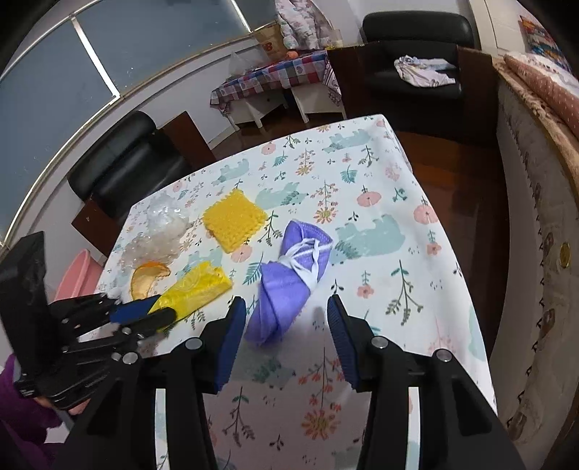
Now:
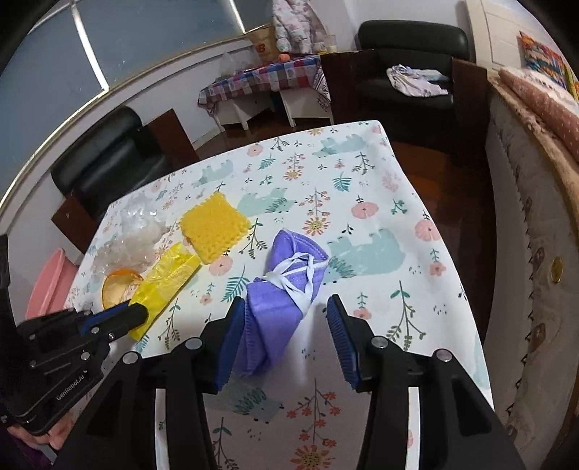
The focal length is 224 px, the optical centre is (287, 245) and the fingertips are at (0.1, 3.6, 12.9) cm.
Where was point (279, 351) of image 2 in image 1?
[292, 321]
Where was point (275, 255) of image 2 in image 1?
[286, 241]
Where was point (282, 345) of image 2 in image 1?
[294, 316]
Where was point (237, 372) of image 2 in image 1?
[255, 341]
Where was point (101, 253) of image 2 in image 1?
[129, 249]
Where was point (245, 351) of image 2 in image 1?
[258, 322]
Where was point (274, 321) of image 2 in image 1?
[284, 295]
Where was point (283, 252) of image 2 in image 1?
[293, 238]
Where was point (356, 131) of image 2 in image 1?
[362, 125]
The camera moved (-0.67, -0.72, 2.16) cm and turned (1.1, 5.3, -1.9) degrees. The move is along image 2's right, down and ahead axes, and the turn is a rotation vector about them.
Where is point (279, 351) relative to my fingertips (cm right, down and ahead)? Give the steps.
Match in image 1: (292, 321)
Lens distortion: too large to triangulate
Estimated depth ≈ 11.4 cm
Right of the camera ≈ -0.4 cm
Down from the camera ≈ 5.8 cm
Offset = (right, down, depth) - fingertips = (-0.4, 5.8, 11.4) - (0.1, 3.6, 12.9) = (-0.5, 2.2, -1.5) cm
Between the fingers? maybe
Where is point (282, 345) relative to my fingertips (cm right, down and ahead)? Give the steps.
Match in image 1: (294, 316)
Lens distortion: too large to triangulate
Estimated depth ≈ 11.5 cm
Right of the camera ≈ -0.3 cm
Down from the camera ≈ 5.5 cm
Offset = (right, down, depth) - fingertips = (-0.3, 5.5, 11.5) - (0.1, 3.6, 12.9) = (-0.4, 1.9, -1.4) cm
Between the fingers? maybe
